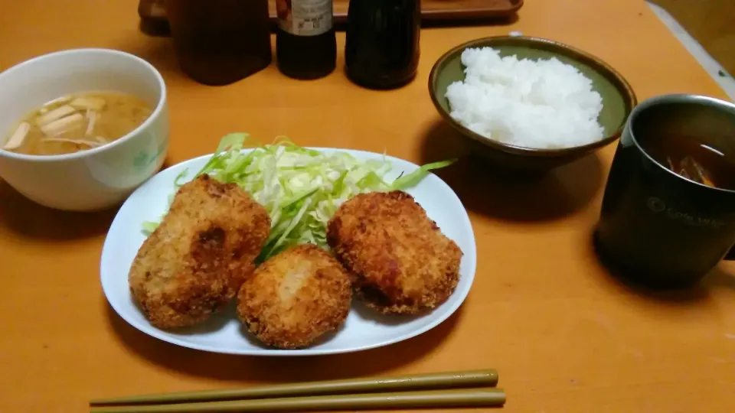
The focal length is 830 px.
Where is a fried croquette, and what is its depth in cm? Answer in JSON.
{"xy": [198, 254], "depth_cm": 49.3}
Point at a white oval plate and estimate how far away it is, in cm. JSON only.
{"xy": [228, 325], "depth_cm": 50.3}
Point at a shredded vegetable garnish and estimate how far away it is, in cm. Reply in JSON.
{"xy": [297, 183], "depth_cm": 57.8}
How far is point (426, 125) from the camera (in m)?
0.661
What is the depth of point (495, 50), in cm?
64.1
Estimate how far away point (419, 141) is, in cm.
64.4
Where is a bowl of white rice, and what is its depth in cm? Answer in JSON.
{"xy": [530, 99], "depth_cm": 61.9}
